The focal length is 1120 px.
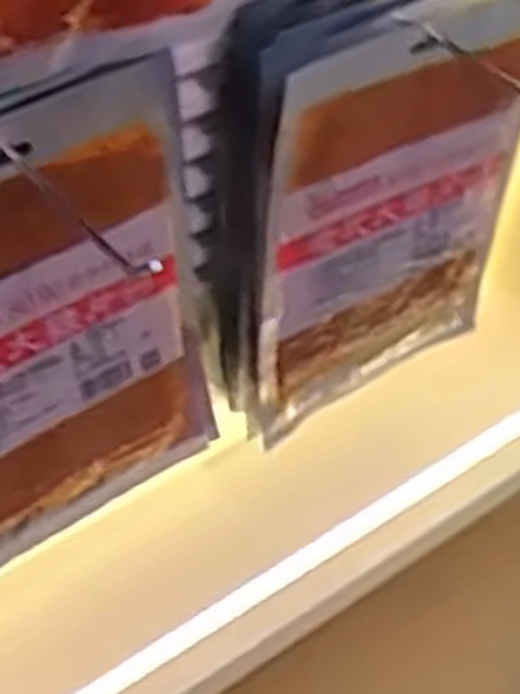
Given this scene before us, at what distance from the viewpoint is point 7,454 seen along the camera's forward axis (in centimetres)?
54.3

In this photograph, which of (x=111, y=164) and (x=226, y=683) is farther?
(x=226, y=683)

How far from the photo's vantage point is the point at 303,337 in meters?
0.61

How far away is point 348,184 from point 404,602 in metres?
0.29

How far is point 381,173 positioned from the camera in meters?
0.57

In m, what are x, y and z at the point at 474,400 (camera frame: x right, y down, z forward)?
(0.153, 0.038, 0.793)

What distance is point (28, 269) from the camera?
1.620 ft

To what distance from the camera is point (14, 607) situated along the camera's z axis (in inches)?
25.90

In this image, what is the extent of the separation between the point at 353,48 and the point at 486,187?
161 millimetres

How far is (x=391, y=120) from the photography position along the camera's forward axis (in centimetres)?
54.3

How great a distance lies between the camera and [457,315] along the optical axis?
0.70 meters

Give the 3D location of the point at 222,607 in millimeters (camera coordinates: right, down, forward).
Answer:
(-22, 152, 649)

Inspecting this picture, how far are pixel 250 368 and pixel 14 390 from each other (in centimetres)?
14.6

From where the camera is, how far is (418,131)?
0.56 meters

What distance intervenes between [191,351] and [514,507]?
280mm

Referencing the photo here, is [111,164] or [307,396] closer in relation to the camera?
[111,164]

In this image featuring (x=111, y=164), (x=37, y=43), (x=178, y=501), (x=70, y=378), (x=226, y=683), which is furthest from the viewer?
(x=178, y=501)

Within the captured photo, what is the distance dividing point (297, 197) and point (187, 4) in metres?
0.15

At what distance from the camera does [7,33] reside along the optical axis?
371mm

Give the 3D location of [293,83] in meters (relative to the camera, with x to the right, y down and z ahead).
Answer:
(0.015, -0.112, 0.481)

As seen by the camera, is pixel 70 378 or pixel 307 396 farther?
pixel 307 396

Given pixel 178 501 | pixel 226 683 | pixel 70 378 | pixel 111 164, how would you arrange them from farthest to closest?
1. pixel 178 501
2. pixel 226 683
3. pixel 70 378
4. pixel 111 164

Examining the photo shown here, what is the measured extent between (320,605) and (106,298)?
250mm
